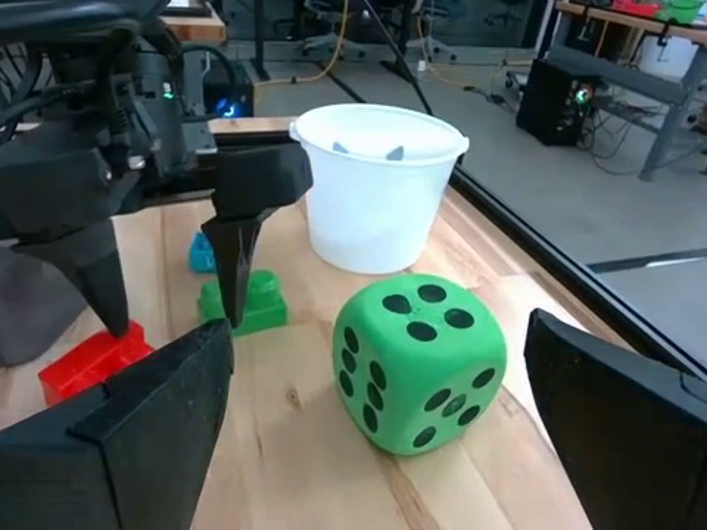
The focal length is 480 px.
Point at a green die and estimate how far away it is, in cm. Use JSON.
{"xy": [419, 345], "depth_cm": 25.2}
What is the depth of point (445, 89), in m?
4.04
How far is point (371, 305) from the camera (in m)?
0.28
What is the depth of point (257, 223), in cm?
24.8
